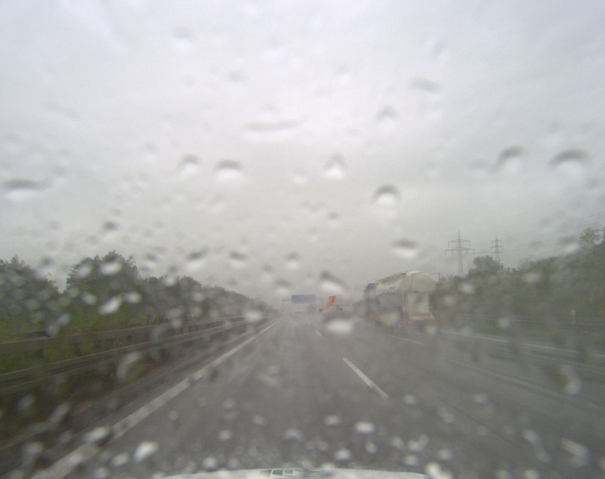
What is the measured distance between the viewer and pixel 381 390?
7.49 metres

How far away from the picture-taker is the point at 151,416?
5.98 meters

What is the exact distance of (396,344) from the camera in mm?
25440

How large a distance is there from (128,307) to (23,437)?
5.68m

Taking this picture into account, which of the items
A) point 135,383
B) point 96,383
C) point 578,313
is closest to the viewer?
point 96,383

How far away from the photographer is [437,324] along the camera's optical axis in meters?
25.4

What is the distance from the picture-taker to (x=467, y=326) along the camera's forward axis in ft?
77.2

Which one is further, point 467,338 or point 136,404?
point 467,338

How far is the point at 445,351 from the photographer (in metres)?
24.8

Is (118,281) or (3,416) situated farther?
(118,281)

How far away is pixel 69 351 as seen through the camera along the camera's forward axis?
26.6ft

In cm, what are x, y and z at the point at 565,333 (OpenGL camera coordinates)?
(1170, -423, -1915)

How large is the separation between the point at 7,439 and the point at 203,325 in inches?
610

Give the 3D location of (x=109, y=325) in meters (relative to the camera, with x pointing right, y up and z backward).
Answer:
(-4.65, -2.05, -9.90)

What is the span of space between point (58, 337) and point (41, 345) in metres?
0.97

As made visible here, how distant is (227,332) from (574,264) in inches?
943

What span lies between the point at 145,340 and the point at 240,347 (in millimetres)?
5771

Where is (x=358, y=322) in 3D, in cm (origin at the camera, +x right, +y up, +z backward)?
(377, -569, -2884)

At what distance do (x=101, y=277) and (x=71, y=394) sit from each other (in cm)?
6985

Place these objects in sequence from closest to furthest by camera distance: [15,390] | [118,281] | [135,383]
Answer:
[15,390] → [135,383] → [118,281]

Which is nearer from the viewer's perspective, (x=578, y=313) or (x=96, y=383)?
(x=96, y=383)

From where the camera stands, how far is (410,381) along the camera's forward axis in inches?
982

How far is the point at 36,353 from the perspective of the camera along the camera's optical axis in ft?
23.5
